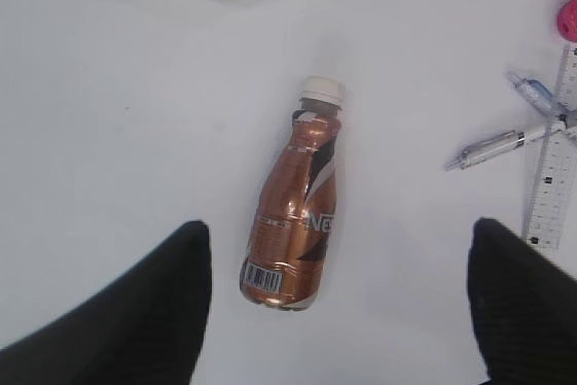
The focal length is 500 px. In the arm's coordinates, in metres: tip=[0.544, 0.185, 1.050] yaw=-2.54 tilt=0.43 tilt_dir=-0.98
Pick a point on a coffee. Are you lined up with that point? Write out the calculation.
Coffee: pixel (298, 213)
Going straight down, the gripper lands at: (333, 189)
Offset right in the image ~ -0.024 m
Offset up in the image ~ -0.015 m
Image right, in the arm's axes = (cos(yaw), sin(yaw)) = (cos(-2.54), sin(-2.54)) = (-0.824, -0.566)
Image up, in the arm's axes = (-sin(yaw), cos(yaw)) = (0.566, -0.824)
Move = offset right * image right + offset up * image up = -0.024 * (-0.824, -0.566) + (-0.015) * (0.566, -0.824) = (0.011, 0.026) m
New position = tip + move = (0.544, 0.185) + (0.011, 0.026) = (0.555, 0.211) m
Distance to move = sqrt(0.011**2 + 0.026**2) = 0.028 m
Lined up (within 0.02 m)? 0.028 >= 0.02, so no
